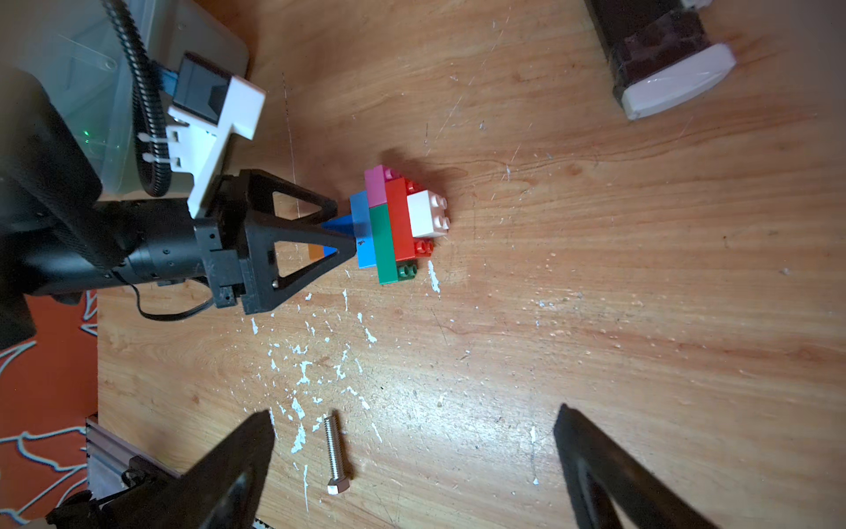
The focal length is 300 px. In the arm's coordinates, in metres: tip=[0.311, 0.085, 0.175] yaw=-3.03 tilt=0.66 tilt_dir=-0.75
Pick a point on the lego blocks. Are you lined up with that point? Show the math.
Lego blocks: at (393, 223)
Spot straight below the gripper: (506, 329)
Gap right in the image ≈ -0.084 m
Gap up in the image ≈ 0.080 m
Image right, in the arm's axes = (cos(yaw), sin(yaw)) = (cos(-3.03), sin(-3.03)) = (-0.994, -0.111)
Image up, in the arm's axes = (-sin(yaw), cos(yaw)) = (0.111, -0.994)
Move = gap right * image right + gap up * image up = -0.084 * (-0.994, -0.111) + 0.080 * (0.111, -0.994) = (0.092, -0.070) m
New position = tip + move = (0.311, 0.085) + (0.092, -0.070) = (0.403, 0.015) m
Length of the move = sqrt(0.092^2 + (-0.070)^2) = 0.116 m
Lined up (within 0.02 m)? 0.116 >= 0.02, so no
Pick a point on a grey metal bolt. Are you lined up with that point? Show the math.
Grey metal bolt: at (335, 452)
Spot straight below the gripper: (506, 329)
Gap right in the image ≈ -0.168 m
Gap up in the image ≈ -0.133 m
Image right, in the arm's axes = (cos(yaw), sin(yaw)) = (cos(-3.03), sin(-3.03)) = (-0.994, -0.111)
Image up, in the arm's axes = (-sin(yaw), cos(yaw)) = (0.111, -0.994)
Move = gap right * image right + gap up * image up = -0.168 * (-0.994, -0.111) + (-0.133) * (0.111, -0.994) = (0.152, 0.151) m
New position = tip + move = (0.311, 0.085) + (0.152, 0.151) = (0.463, 0.236) m
Length of the move = sqrt(0.152^2 + 0.151^2) = 0.214 m
Lined up (within 0.02 m)? 0.214 >= 0.02, so no
